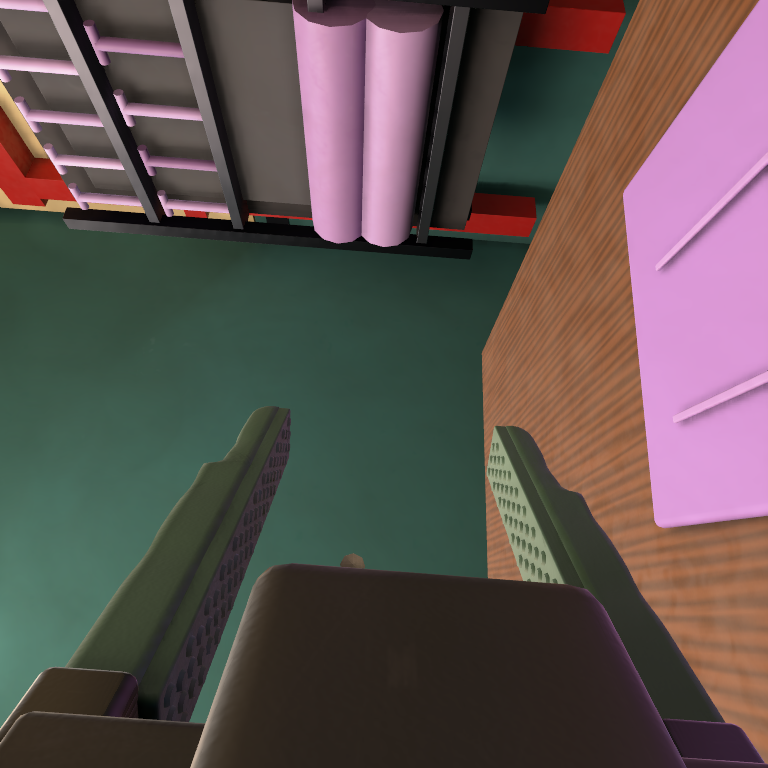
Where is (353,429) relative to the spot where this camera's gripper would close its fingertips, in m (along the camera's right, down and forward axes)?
(-0.109, 0.142, 1.737)

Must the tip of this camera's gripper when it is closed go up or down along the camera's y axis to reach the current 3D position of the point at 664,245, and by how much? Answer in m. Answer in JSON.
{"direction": "up", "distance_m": 0.123}

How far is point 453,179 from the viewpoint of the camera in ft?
4.78

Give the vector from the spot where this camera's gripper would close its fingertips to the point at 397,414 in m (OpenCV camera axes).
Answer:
(0.046, 0.091, 1.770)

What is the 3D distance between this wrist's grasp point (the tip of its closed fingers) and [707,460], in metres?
0.27

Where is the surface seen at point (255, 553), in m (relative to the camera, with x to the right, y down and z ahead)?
(-0.405, 0.534, 1.710)

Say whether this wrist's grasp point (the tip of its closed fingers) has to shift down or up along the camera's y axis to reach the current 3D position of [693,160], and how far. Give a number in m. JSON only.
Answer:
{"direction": "up", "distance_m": 0.176}

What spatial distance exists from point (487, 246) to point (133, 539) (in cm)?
172.7

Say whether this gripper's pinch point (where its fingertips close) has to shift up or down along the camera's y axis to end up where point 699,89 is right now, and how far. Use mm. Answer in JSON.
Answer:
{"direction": "up", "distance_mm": 225}

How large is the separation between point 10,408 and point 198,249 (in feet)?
2.92

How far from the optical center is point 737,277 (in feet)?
1.07

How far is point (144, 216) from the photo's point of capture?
1.56 metres

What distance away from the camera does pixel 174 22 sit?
104.3 cm

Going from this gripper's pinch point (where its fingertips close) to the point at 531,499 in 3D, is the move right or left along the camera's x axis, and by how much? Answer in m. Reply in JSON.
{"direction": "right", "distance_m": 0.032}

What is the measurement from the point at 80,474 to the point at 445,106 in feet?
5.16

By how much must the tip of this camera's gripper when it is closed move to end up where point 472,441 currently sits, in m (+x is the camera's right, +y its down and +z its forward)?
(0.310, 0.185, 1.741)

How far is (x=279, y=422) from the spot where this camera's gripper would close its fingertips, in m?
0.04

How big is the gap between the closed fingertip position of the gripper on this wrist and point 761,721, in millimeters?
297

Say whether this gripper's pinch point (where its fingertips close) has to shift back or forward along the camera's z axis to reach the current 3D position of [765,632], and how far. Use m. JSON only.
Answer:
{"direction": "forward", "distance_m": 0.133}

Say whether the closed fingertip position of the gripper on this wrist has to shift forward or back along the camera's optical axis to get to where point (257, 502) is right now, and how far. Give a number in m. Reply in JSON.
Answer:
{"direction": "back", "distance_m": 0.046}
